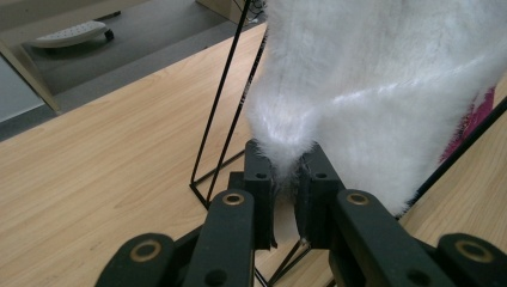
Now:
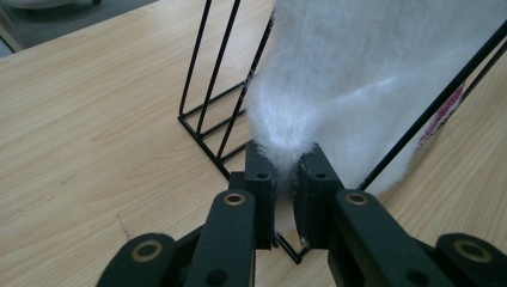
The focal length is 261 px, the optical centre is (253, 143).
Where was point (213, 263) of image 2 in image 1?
on the gripper
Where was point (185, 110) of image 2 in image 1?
[197, 177]
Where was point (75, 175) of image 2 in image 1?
[102, 241]
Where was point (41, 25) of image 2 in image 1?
[58, 62]
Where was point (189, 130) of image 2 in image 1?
[199, 197]
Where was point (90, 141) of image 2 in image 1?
[113, 208]
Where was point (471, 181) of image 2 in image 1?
hidden
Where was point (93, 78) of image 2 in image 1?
[115, 145]
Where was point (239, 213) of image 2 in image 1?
on the gripper
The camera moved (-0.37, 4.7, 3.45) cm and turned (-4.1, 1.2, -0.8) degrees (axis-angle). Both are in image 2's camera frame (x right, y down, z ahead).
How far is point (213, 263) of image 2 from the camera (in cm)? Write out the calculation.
Same point in image 1: it moves with the camera, so can't triangulate
Depth ≈ 4.9 cm
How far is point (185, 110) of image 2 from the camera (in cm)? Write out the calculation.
Same point in image 1: (197, 177)
Lens distortion: small
Corrected for the turn = (197, 177) rotated by (4.1, -1.2, 0.8) degrees = (191, 157)
Parallax in y = 157 - 110 = 47 px
Pixels from centre = 157 - 143 = 14 px
Depth = (focal length · move down - pixels from centre · move ahead) / parallax = (261 · 4.7 - 14 · 3.45) / 47 = (1226.7 - 48.3) / 47 = 1178.4 / 47 = 25.1 cm
